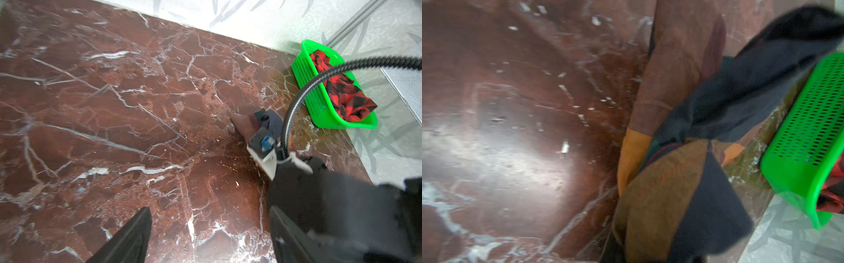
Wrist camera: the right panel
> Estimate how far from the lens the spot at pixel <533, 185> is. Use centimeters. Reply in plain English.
The camera is separated from the spot at pixel <533, 185> by 14.1 centimeters.
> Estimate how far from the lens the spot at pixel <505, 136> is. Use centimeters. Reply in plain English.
The camera is separated from the spot at pixel <505, 136> by 12.4 centimeters.
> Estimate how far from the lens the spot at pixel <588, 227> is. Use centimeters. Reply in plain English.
The camera is separated from the spot at pixel <588, 227> by 17.9 centimeters.
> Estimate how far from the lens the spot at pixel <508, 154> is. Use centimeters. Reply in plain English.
The camera is separated from the spot at pixel <508, 154> by 12.7 centimeters.
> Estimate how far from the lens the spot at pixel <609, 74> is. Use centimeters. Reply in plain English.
The camera is separated from the spot at pixel <609, 74> by 14.9 centimeters.
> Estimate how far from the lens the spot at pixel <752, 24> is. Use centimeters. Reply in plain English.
The camera is separated from the spot at pixel <752, 24> by 22.6 centimeters.
